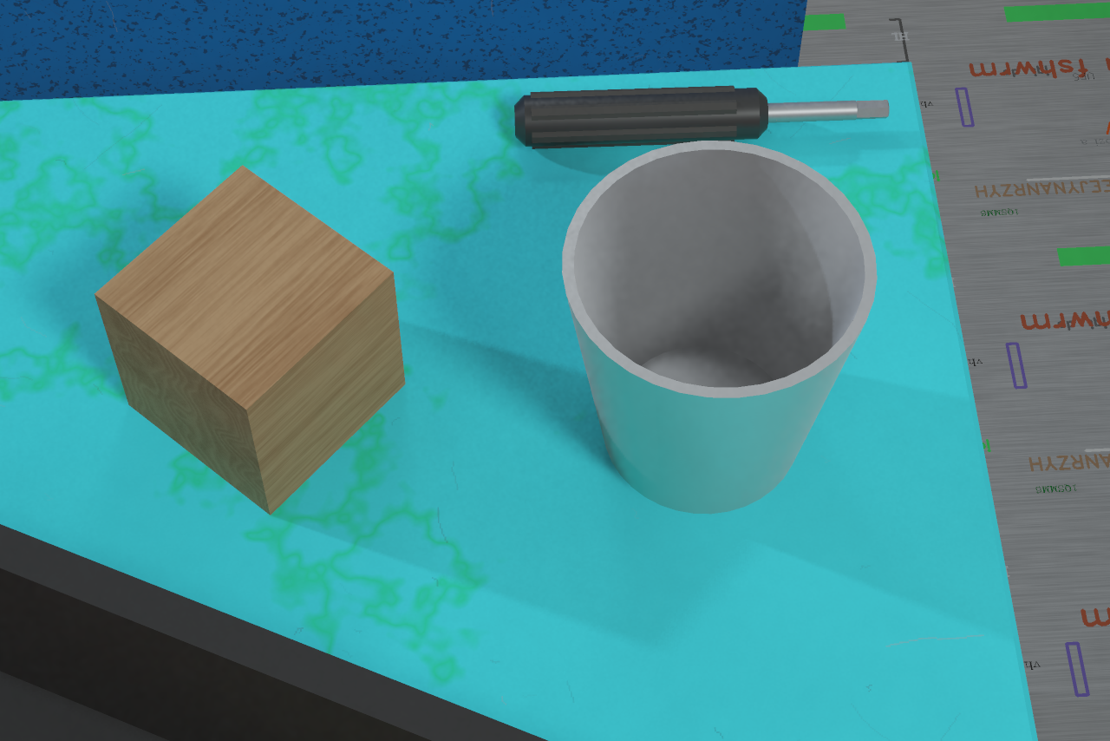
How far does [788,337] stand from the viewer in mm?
611

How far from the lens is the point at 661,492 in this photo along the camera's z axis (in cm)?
60.0

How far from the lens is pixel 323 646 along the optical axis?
58.6 centimetres

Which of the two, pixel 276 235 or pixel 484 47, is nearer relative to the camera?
pixel 276 235

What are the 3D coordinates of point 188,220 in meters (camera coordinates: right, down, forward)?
(-0.099, -0.040, 0.593)

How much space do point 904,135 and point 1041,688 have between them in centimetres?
96.7

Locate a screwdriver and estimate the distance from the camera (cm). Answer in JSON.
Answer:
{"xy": [667, 115], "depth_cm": 66.5}

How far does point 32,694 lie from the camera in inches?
22.66

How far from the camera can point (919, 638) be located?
588mm

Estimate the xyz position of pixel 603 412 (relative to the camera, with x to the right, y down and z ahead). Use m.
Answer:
(0.013, 0.011, 0.584)

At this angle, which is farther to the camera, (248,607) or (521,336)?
(521,336)

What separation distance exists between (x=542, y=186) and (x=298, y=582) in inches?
5.89

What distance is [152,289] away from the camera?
581mm

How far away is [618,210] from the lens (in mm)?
578

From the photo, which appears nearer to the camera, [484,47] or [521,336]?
[521,336]

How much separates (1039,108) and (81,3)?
43.08 inches

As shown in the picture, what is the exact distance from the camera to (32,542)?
518mm

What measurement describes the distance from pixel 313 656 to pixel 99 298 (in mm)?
131
